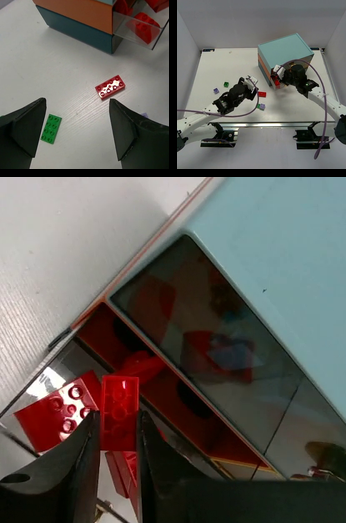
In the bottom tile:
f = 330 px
Q: Along the viewing direction, how far away is the red brick seen at (119, 400)?
A: 9.2 centimeters
B: 5.9 centimeters
C: 3.8 centimeters
D: 14.3 centimeters
A: D
